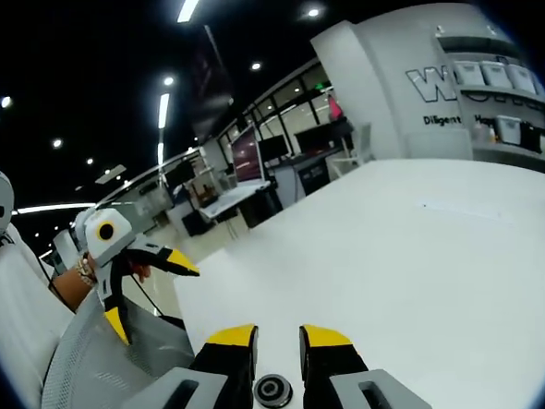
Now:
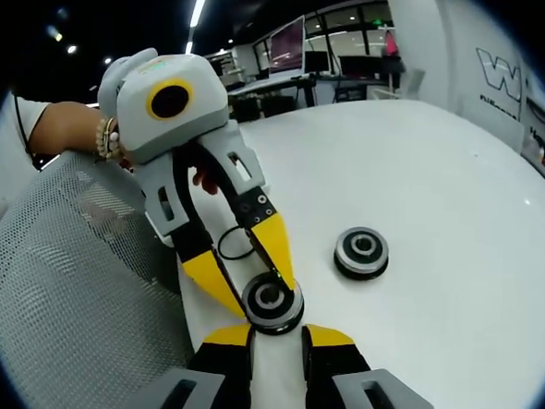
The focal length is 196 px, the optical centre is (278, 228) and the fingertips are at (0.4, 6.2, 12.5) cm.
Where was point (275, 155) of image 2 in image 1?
[253, 277]
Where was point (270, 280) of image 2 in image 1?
[269, 379]
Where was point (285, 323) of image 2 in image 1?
[280, 403]
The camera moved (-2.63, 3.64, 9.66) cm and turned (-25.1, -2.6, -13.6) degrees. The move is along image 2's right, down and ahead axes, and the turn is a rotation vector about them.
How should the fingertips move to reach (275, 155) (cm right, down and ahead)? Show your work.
Same point in image 1: (253, 277)
Lens distortion: too large to triangulate
Depth ≈ 30.4 cm
Right of the camera ≈ -0.5 cm
Down from the camera ≈ -12.0 cm
From the fingertips = (right, down, depth) - fingertips = (-0.5, -12.0, 30.4) - (0.4, 6.2, 12.5) = (-0.9, -18.2, 17.9) cm
Between the fingers? no
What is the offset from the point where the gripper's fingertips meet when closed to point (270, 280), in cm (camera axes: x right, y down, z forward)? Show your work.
Same point in image 1: (269, 379)
Lens distortion: too large to triangulate
Depth ≈ 13.1 cm
Right of the camera = (x - centre x) × depth / focal length = (270 - 278) × 13.1 / 196 = -0.5 cm
Down from the camera = (y - centre y) × depth / focal length = (280 - 228) × 13.1 / 196 = 3.5 cm
From the fingertips = (right, down, depth) - fingertips = (-0.5, 3.5, 13.1) - (0.4, 6.2, 12.5) = (-0.9, -2.7, 0.6) cm
Between the fingers? no
